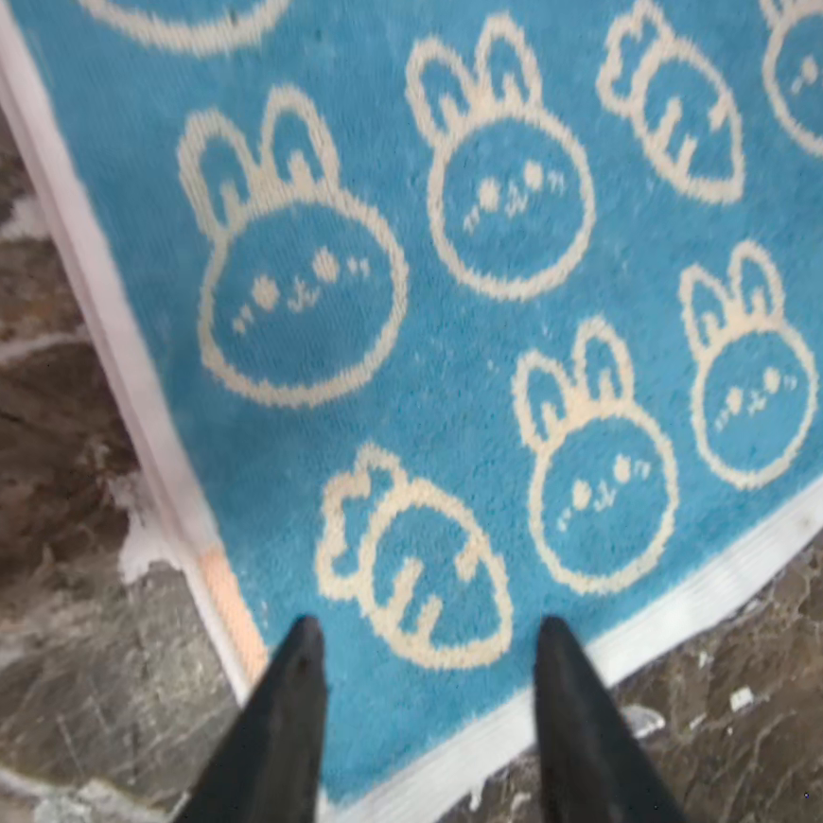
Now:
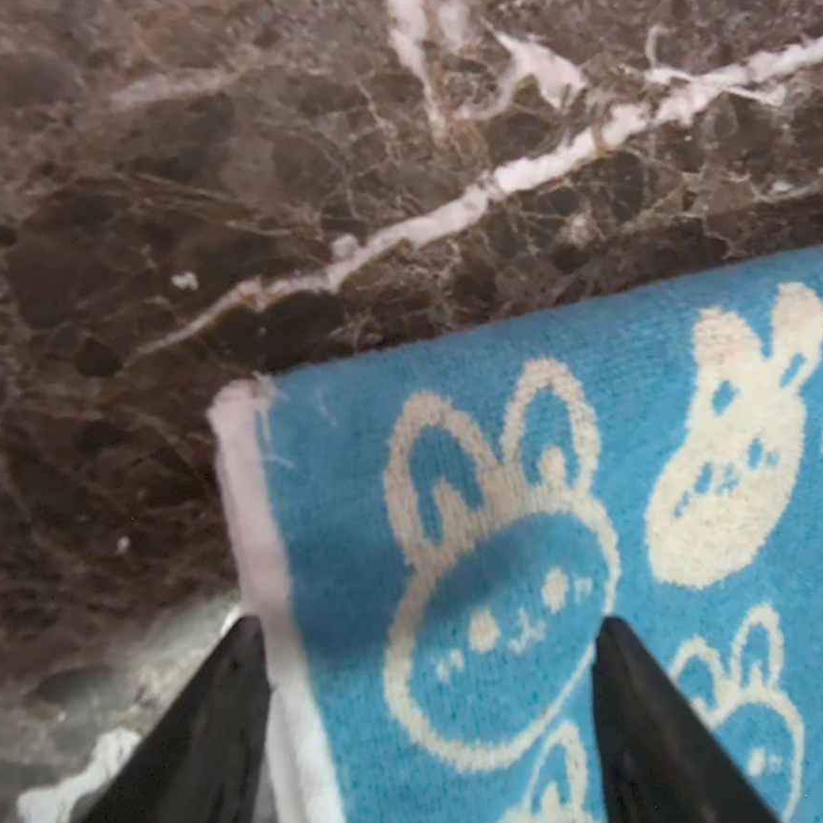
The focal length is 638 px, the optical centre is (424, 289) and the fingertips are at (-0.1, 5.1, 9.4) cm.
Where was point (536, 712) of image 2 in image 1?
[222, 13]
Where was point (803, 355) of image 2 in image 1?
out of view
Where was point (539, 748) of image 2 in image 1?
[252, 80]
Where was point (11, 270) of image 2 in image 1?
out of view
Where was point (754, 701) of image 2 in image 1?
[516, 115]
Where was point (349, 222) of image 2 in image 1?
out of view
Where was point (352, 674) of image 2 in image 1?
out of view
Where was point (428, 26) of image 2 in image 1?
out of view
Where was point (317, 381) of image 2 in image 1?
out of view
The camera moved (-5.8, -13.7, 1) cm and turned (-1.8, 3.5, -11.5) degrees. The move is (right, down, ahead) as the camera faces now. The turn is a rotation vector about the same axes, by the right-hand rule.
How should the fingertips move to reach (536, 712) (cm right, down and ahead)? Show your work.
Same point in image 1: (222, 13)
Lens distortion: small
Corrected for the turn = (222, 13) rotated by (1.8, -3.5, 11.5) degrees = (239, -57)
Disparity in y = -57 - 712 = -769 px
Pixels from centre = -57 - 289 = -346 px
Depth = (focal length * move down - pixels from centre * move ahead) / disparity = (638 * (-13.7) - (-346) * 1) / (-769) = (-8740.6 - (-346)) / (-769) = -8394.6 / (-769) = 10.9 cm
Right of the camera: about 1.9 cm
Down from the camera: about 6.8 cm
Offset = (right, down, depth) - fingertips = (1.9, 6.8, 10.9) - (-0.1, 5.1, 9.4) = (2.0, 1.7, 1.5) cm
Is that point where the fingertips would close? no
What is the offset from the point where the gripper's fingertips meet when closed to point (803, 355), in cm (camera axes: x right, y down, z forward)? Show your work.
Same point in image 1: out of view, so can't triangulate
Depth by eye: about 13.4 cm
Right of the camera = (x - centre x) * depth / focal length = (803 - 424) * 13.4 / 638 = 8.0 cm
Down from the camera = (y - centre y) * depth / focal length = (355 - 289) * 13.4 / 638 = 1.4 cm
Offset = (right, down, depth) - fingertips = (8.0, 1.4, 13.4) - (-0.1, 5.1, 9.4) = (8.1, -3.7, 4.0) cm
Is that point where the fingertips would close? no
